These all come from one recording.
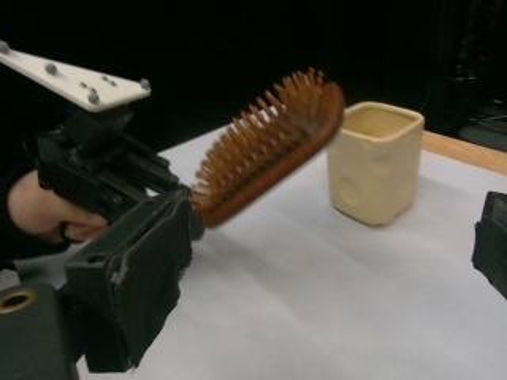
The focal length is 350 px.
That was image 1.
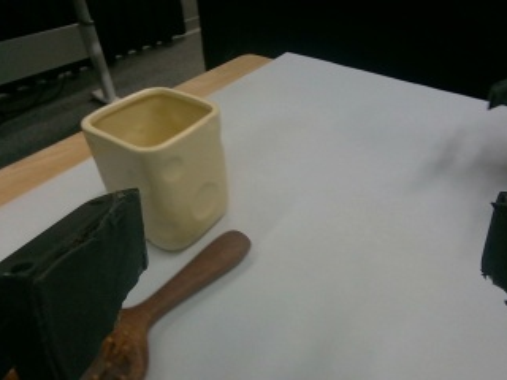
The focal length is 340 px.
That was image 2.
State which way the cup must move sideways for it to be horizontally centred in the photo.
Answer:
right
